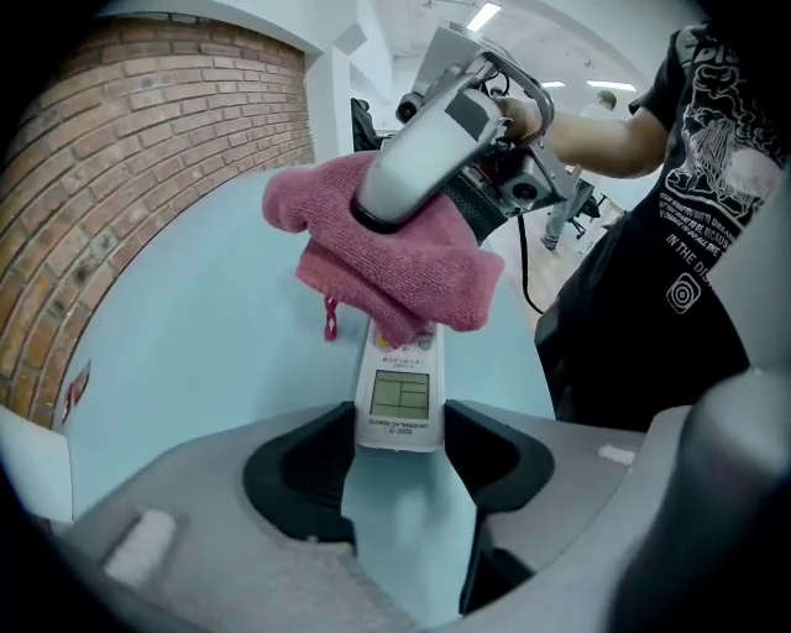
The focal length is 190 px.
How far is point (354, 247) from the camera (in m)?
0.083
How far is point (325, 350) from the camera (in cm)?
11.9
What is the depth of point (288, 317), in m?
0.133
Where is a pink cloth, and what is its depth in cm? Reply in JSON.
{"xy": [415, 276], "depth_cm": 8.7}
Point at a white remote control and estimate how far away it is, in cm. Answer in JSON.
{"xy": [399, 401], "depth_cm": 7.1}
